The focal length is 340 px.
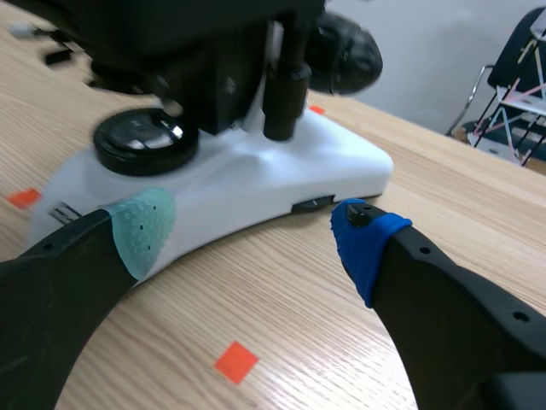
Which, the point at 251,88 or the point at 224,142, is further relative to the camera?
the point at 224,142

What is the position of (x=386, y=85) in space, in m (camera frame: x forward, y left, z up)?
(1.255, -0.410, 0.443)

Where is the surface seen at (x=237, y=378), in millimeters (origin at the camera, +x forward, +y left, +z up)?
(192, 24, -102)

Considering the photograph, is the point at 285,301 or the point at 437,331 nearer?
the point at 437,331

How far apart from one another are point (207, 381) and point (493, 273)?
24.6cm

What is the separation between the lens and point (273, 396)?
0.618 feet

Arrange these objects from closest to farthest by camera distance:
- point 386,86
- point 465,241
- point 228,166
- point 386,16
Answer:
point 228,166
point 465,241
point 386,16
point 386,86

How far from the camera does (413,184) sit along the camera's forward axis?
360 mm

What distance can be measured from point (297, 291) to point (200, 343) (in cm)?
7.6

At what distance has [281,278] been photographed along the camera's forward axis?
247 mm

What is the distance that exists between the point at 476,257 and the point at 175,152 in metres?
0.27

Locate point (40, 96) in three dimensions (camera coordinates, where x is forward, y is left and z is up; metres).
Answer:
(0.377, 0.273, 0.123)

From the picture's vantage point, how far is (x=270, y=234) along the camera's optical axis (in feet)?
0.91

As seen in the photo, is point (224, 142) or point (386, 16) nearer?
point (224, 142)

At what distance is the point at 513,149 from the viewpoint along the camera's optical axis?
94.0cm

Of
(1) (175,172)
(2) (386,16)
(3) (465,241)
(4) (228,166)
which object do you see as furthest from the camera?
(2) (386,16)

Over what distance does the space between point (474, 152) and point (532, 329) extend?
16.95 inches

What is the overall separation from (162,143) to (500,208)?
1.119 ft

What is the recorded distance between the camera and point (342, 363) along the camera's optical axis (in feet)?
0.68

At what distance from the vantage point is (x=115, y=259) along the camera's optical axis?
0.349 feet

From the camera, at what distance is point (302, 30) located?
0.18m

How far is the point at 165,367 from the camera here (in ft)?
0.63

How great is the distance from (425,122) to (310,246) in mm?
1213
